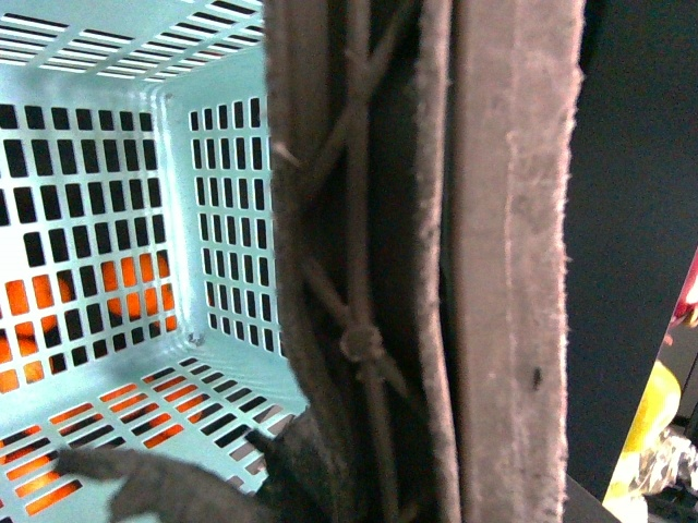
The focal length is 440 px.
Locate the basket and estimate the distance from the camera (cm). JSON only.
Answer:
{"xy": [110, 163], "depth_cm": 29.8}

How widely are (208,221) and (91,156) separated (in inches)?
3.51

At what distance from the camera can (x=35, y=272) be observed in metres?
0.277

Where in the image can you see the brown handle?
[513,274]

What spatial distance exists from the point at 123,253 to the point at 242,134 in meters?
0.124

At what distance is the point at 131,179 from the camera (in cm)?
31.1

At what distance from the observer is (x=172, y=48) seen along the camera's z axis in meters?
0.237

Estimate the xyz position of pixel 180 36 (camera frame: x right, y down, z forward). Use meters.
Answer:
(-0.087, -0.119, 0.222)

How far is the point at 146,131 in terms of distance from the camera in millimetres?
312

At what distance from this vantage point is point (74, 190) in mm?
286

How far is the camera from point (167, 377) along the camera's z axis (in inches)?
13.19

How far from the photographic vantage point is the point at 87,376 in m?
0.313

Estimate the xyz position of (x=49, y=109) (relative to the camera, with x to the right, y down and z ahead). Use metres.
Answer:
(-0.185, -0.098, 0.267)

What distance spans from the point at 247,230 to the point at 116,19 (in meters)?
0.152

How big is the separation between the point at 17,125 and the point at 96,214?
0.220 ft

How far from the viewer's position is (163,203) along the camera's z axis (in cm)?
33.0
